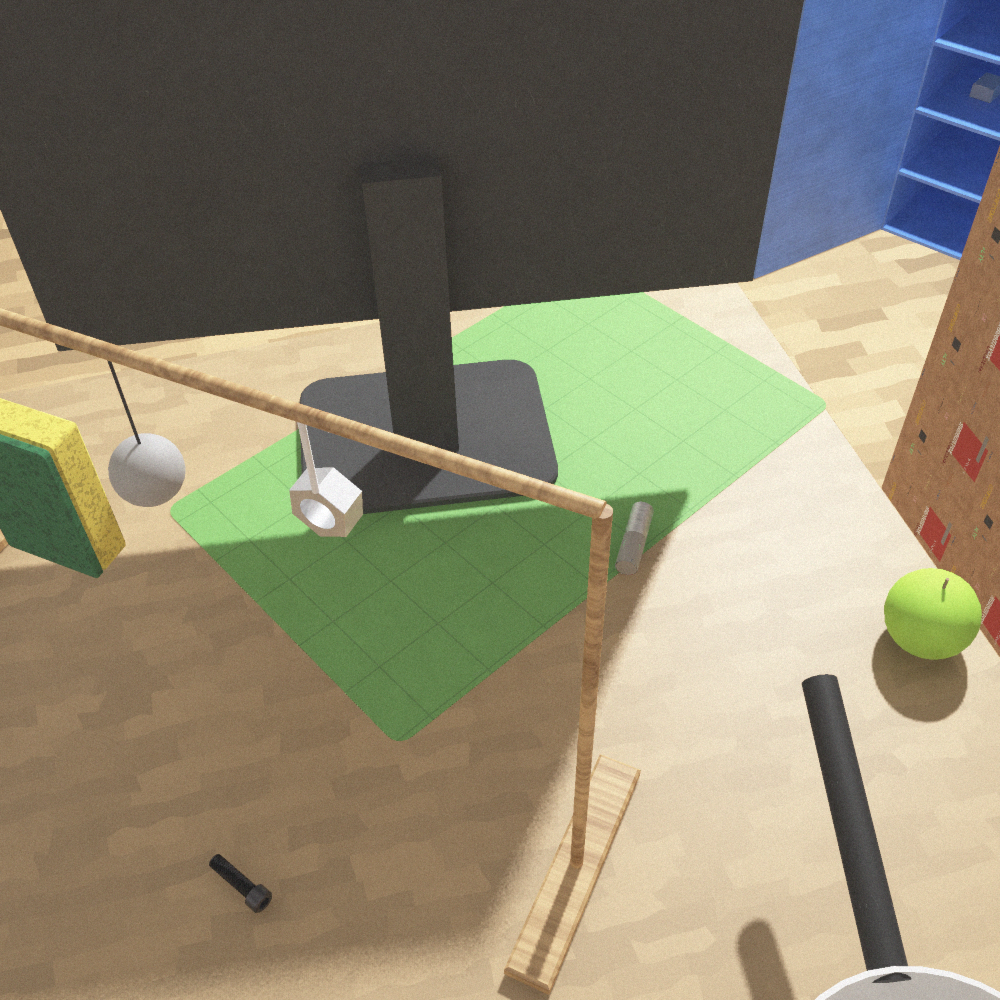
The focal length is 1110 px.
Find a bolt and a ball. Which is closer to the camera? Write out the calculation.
Bolt: pixel (242, 884), depth ≈ 71.1 cm
Ball: pixel (146, 470), depth ≈ 58.2 cm
Compare the depths: 58.2 < 71.1
Closer: ball
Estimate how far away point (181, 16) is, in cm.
69.4
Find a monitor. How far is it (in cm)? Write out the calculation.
Location: (386, 184)
Endpoints: (14, 242), (759, 242)
Apparent size = 759 - 14 = 745 px
Physical size ≈ 56.0 cm
Distance = focal length * physical size / apparent size = 1110 * 56.0 / 745 = 83.4 cm
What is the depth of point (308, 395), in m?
1.02
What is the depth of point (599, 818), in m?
0.74
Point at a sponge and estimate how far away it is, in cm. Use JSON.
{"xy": [53, 493], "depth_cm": 61.1}
